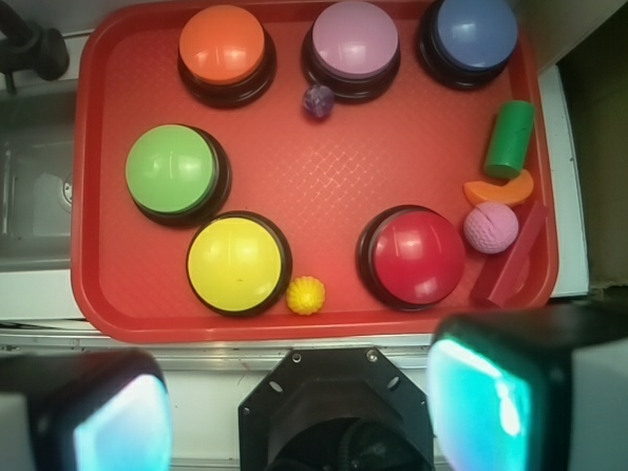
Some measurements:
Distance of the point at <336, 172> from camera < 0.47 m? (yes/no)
yes
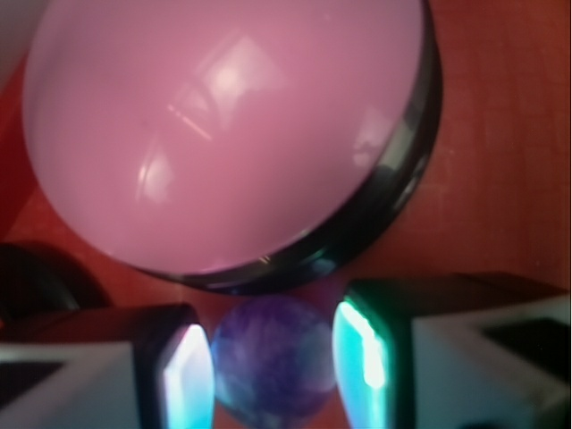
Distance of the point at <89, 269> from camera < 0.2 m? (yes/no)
yes
